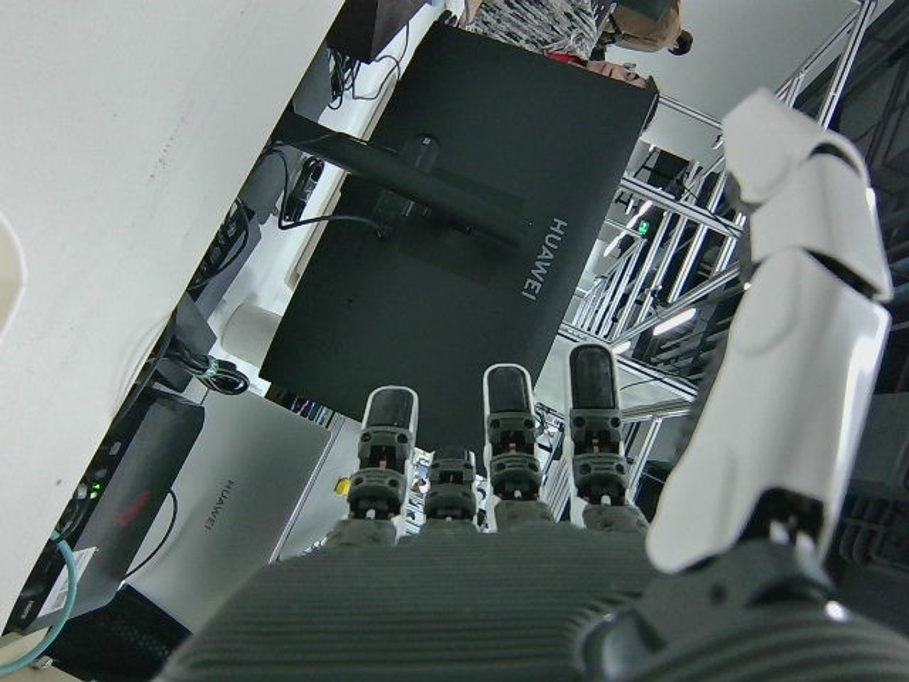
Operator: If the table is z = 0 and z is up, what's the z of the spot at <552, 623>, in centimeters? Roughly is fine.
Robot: 30 centimetres
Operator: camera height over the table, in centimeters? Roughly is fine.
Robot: 27 centimetres
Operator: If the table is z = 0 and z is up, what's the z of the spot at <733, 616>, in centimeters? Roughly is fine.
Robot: 31 centimetres
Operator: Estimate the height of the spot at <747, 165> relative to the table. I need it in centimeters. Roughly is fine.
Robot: 30 centimetres
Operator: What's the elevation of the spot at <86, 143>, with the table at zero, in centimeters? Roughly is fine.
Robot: 0 centimetres
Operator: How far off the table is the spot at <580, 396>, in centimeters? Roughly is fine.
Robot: 31 centimetres
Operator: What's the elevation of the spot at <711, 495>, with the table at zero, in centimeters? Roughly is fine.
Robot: 31 centimetres
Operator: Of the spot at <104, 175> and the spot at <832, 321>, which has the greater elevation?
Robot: the spot at <832, 321>
